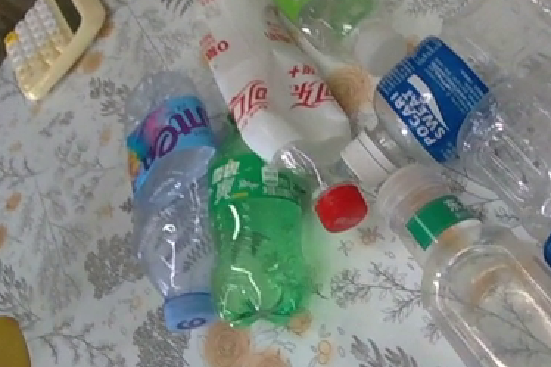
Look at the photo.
[request] If a flashlight at the white cap at 363,155 were aimed straight at the calculator, which way across the photo would its beam point, right or left?
[reply] Left
[request] Is the green bottle at 261,280 more likely than the red cap at 339,204 to fit entirely within the robot hand?
[reply] No
[request] Turn the image a quarter turn counterclockwise. Which of the green bottle at 261,280 or the red cap at 339,204 would then be further right?
[reply] The green bottle
[request] If you listed the objects in the order a Hebrew reader scans a line, which comes first, the calculator or the red cap at 339,204?
[reply] The red cap
[request] If someone assumed the green bottle at 261,280 was exactly as large as the red cap at 339,204, would they overestimate or underestimate the size of the green bottle at 261,280?
[reply] Underestimate
[request] Suppose someone mistakenly exchanged the positions of the green bottle at 261,280 and the white cap at 363,155. Would the green bottle at 261,280 end up on the right or left of the white cap at 363,155 from this camera's view?
[reply] Right
